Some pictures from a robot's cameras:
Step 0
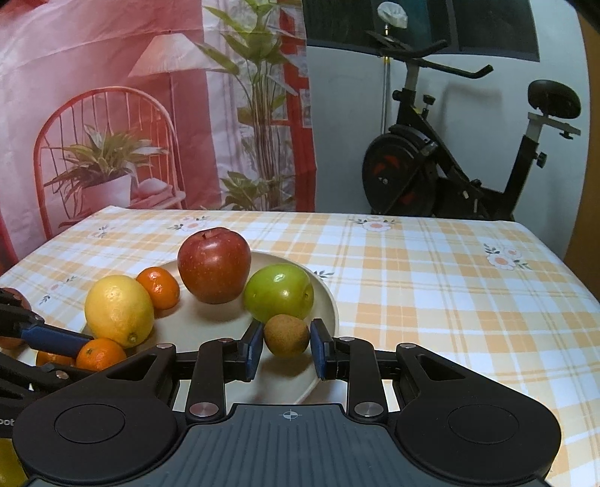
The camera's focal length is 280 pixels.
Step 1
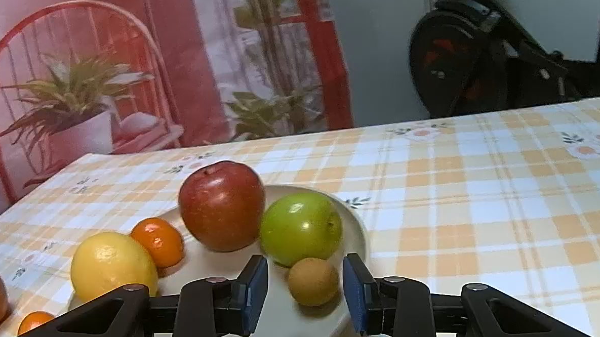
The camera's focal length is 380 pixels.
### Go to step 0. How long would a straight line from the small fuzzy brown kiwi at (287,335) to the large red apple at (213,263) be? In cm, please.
8.8 cm

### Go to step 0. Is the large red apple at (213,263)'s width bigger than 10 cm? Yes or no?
no

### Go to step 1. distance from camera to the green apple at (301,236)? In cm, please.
20.5 cm

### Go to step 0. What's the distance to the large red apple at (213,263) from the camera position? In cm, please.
19.5 cm

